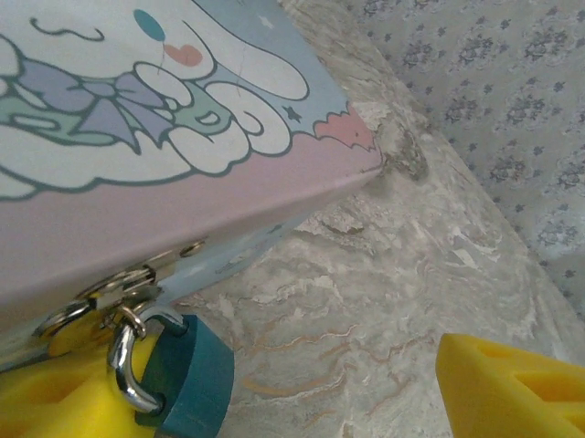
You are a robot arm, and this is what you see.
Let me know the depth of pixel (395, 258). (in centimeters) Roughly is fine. Roughly 24 cm.
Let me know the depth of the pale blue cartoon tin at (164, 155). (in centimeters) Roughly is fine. Roughly 6 cm.
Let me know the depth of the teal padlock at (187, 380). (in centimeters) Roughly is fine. Roughly 7 cm.
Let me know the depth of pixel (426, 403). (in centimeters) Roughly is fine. Roughly 18 cm.
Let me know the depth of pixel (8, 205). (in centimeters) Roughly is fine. Roughly 4 cm.
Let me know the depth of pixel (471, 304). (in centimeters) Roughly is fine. Roughly 28 cm.
